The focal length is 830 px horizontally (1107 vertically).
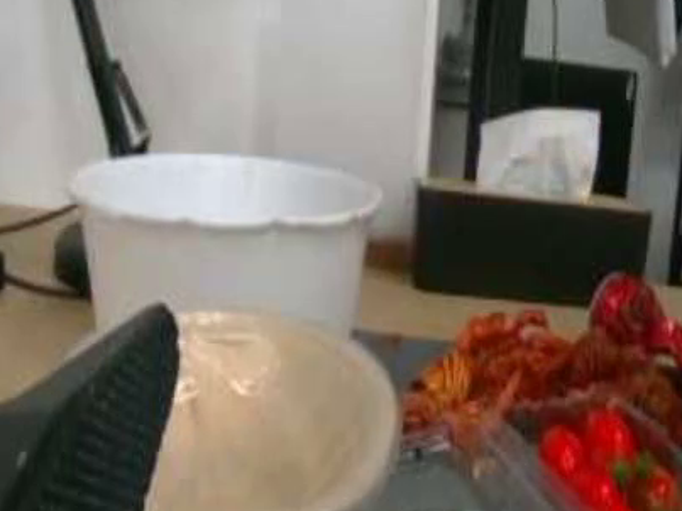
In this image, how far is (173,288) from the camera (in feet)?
1.742

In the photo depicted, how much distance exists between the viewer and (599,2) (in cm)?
264.3

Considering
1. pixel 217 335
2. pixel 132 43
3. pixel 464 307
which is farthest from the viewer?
pixel 132 43

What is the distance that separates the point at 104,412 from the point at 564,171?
29.11 inches

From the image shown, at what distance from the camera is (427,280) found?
2.550 feet

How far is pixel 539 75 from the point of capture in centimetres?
266.6

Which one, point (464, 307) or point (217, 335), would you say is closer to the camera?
point (217, 335)

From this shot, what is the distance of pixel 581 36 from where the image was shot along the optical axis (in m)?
2.668

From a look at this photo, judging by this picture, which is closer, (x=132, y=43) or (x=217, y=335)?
(x=217, y=335)

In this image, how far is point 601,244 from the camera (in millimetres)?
759

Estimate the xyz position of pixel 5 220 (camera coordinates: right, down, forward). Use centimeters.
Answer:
(-33.8, -2.7, 89.0)

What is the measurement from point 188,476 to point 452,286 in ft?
1.346

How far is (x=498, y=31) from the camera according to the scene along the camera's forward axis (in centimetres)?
97.4

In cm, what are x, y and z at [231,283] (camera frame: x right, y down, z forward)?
(-6.6, 1.3, 53.1)

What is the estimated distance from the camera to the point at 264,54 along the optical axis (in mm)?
876

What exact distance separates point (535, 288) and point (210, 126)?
370 mm

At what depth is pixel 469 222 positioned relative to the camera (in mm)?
762

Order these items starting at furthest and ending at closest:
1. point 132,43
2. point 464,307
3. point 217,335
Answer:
1. point 132,43
2. point 464,307
3. point 217,335

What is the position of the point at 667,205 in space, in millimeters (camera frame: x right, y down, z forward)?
(1156, -128, 2751)

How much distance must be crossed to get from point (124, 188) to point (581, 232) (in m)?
0.407

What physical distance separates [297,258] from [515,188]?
13.26 inches

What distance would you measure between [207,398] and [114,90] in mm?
389
